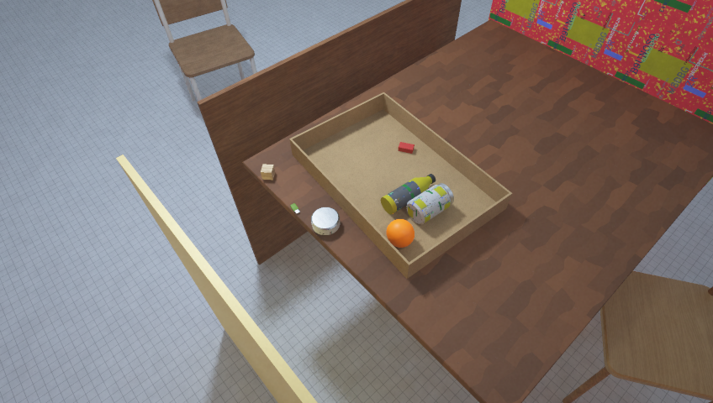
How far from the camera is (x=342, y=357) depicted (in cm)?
199.8

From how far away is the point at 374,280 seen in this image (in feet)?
3.97

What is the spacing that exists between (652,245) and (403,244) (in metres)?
0.72

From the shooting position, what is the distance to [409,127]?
5.125 ft

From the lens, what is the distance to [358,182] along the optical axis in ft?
4.69

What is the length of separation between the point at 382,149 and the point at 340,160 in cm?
15.3

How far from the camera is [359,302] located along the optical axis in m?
2.16

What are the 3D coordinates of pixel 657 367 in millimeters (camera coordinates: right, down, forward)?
(1023, 563, 1499)

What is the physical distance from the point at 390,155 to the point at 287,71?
522 millimetres

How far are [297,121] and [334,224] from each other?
717 millimetres

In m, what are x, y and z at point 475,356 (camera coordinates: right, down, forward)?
(0.290, 0.378, 1.076)

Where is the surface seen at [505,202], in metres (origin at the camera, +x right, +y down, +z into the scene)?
(0.444, 0.004, 1.315)

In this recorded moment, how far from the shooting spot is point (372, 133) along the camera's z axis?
157.3 cm

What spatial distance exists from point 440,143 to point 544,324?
2.101 ft

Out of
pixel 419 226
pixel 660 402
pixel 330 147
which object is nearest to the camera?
pixel 419 226

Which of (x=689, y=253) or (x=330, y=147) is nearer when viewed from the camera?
(x=330, y=147)

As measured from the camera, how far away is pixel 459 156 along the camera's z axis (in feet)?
4.62

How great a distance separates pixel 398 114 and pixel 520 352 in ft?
2.89

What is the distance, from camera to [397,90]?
1.73 m

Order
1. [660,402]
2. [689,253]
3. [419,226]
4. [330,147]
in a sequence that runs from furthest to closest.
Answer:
[689,253], [660,402], [330,147], [419,226]

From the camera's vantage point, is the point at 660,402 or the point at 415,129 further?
the point at 660,402

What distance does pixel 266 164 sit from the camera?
1439 mm
